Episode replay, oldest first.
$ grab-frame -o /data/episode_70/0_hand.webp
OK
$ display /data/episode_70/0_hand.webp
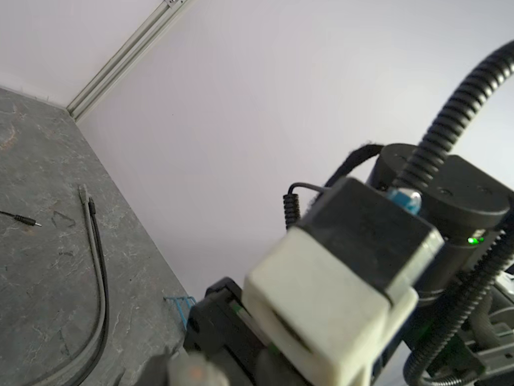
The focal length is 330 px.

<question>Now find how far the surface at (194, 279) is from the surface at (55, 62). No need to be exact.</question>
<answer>Somewhere around 56 centimeters.</answer>
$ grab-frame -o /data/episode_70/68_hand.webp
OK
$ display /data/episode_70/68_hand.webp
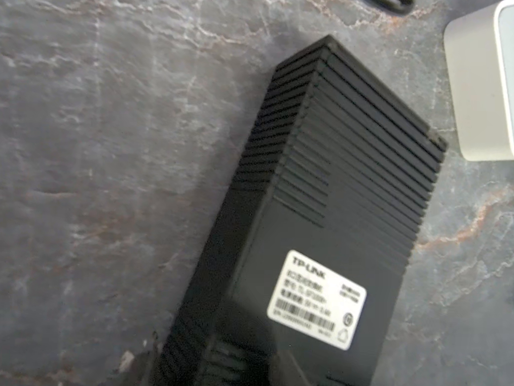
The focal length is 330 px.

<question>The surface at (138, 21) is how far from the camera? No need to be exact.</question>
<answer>About 10 centimeters from the camera.</answer>
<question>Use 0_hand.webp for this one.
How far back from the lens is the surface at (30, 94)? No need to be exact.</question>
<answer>Close to 67 centimeters.</answer>
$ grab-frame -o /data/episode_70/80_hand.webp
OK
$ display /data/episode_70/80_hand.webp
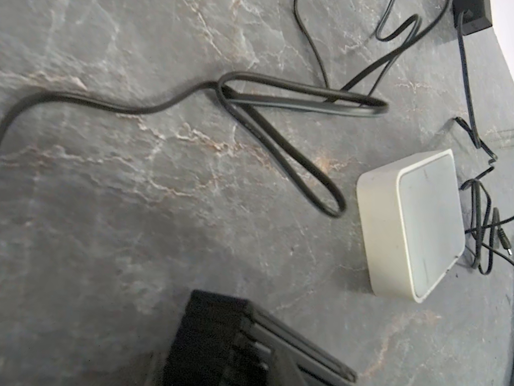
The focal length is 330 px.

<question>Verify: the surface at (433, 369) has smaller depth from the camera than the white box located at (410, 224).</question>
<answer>No.</answer>
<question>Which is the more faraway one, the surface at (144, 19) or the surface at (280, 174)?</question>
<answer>I'd go with the surface at (280, 174).</answer>
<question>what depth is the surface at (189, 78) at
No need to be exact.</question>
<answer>The surface at (189, 78) sits about 12 centimeters away.</answer>
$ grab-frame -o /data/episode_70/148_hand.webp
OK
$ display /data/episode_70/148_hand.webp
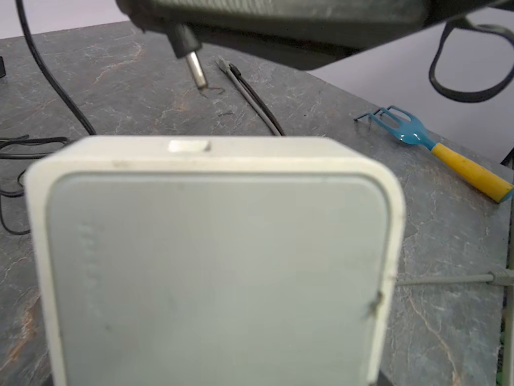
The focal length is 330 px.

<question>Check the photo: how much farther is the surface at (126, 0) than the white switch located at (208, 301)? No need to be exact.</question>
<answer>I'd say 2 centimeters.</answer>
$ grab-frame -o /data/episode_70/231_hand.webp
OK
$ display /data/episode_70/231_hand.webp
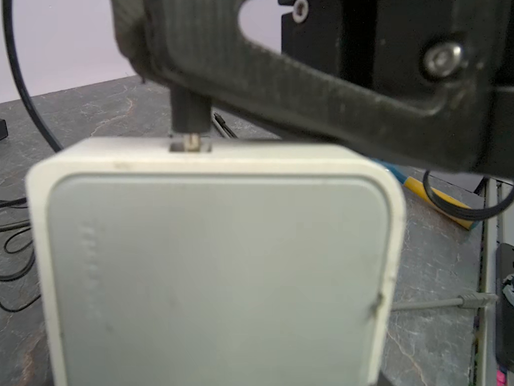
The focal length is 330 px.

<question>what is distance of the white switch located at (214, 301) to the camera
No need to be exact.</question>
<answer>About 6 centimeters.</answer>
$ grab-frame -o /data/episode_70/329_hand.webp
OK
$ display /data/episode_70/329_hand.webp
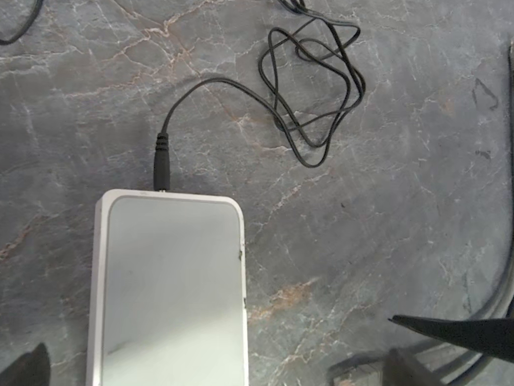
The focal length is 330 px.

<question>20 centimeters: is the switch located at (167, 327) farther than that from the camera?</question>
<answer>No.</answer>
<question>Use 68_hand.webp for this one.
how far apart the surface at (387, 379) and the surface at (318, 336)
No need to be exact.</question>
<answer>My estimate is 8 centimeters.</answer>
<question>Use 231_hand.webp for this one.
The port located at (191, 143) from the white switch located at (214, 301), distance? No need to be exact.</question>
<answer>About 3 centimeters apart.</answer>
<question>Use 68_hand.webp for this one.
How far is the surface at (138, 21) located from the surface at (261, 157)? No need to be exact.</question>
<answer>Roughly 6 centimeters.</answer>
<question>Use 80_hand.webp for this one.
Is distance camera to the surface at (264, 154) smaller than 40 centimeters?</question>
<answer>Yes.</answer>
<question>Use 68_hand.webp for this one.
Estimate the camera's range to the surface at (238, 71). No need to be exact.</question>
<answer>About 12 centimeters from the camera.</answer>
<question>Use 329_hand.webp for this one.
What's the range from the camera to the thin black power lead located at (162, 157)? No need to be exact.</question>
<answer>Maybe 16 centimeters.</answer>
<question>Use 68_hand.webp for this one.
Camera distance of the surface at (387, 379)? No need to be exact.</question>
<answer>Maybe 17 centimeters.</answer>
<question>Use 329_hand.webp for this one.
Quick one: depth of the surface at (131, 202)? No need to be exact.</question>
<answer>Estimated at 14 centimeters.</answer>
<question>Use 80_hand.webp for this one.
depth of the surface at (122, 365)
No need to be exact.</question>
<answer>Somewhere near 9 centimeters.</answer>
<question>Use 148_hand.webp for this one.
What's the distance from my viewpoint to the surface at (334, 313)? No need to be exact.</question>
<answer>7 centimeters or so.</answer>
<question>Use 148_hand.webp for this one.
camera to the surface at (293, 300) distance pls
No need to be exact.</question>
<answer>I'd say 7 centimeters.</answer>
